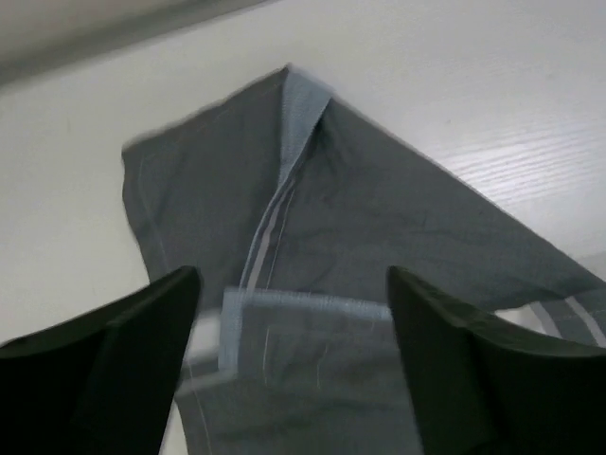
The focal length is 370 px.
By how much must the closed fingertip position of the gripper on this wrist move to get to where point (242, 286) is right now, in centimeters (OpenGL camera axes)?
(-4.4, -2.7, -14.6)

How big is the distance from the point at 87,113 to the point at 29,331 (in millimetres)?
222

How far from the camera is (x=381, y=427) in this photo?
0.283 metres

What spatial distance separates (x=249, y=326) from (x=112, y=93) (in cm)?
27.8

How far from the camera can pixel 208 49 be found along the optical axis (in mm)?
362

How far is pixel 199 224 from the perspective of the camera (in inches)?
13.04

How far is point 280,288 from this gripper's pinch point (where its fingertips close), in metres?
0.164

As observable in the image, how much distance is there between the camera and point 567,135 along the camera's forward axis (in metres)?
0.286

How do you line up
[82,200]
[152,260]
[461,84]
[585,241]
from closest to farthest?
[585,241] < [461,84] < [152,260] < [82,200]

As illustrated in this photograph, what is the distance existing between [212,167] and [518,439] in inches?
12.24

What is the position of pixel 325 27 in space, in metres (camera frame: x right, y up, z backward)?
(0.018, 0.190, -0.341)

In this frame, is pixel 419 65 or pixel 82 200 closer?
pixel 419 65

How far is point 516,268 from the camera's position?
27.7cm

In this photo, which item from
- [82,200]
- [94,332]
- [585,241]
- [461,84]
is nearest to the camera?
[94,332]

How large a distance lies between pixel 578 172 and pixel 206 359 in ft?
1.092

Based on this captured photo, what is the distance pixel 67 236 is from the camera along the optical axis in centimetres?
35.9

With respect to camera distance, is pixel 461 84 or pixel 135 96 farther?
pixel 135 96

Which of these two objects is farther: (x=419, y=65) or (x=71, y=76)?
(x=71, y=76)

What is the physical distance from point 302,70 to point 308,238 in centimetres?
15.6

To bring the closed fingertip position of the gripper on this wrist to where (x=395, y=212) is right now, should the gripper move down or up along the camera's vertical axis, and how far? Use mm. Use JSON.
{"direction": "up", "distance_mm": 32}

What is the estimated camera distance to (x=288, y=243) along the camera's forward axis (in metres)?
0.313

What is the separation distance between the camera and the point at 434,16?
322 mm

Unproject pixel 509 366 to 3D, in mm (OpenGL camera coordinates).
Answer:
(34, -22, -62)

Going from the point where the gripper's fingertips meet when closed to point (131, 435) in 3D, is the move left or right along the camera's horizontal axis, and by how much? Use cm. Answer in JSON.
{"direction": "left", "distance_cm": 3.8}

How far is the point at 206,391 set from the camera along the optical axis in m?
0.311

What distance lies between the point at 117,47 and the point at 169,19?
6.3cm

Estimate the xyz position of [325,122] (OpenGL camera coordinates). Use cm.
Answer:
(1.7, 9.4, -31.7)
